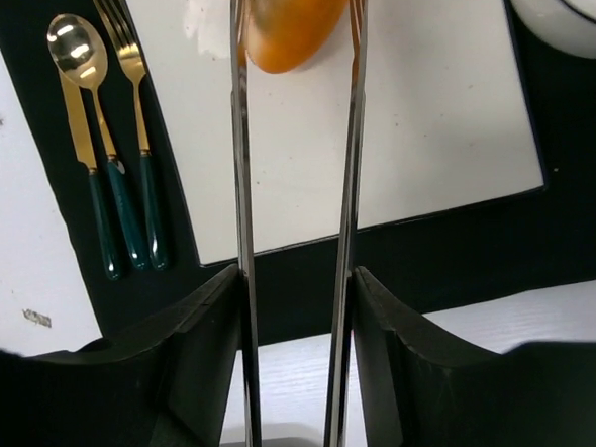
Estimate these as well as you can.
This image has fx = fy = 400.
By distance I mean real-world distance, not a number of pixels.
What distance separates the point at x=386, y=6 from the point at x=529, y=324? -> approx 8.1 in
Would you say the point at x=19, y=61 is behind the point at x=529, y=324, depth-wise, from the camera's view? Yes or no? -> Yes.
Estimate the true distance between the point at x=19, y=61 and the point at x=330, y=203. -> 10.5 in
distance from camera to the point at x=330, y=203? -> Somewhere near 9.6 in.
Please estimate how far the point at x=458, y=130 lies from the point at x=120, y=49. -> It's about 9.1 in.
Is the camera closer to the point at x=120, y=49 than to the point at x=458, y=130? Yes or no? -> No.
